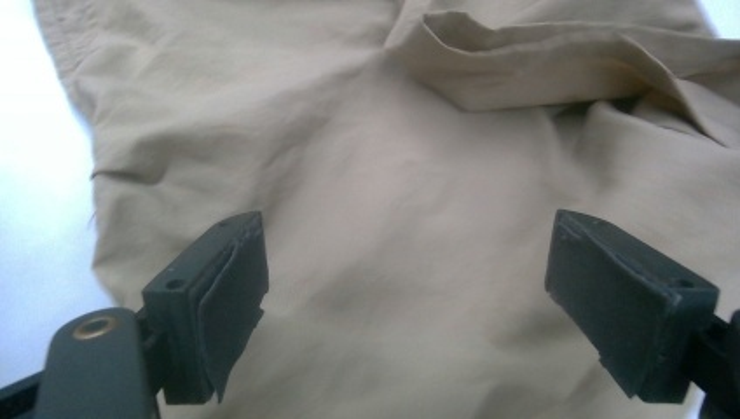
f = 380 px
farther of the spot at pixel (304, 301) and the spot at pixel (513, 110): the spot at pixel (513, 110)
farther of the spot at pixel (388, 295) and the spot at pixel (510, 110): the spot at pixel (510, 110)
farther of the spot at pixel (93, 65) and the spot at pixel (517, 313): the spot at pixel (93, 65)
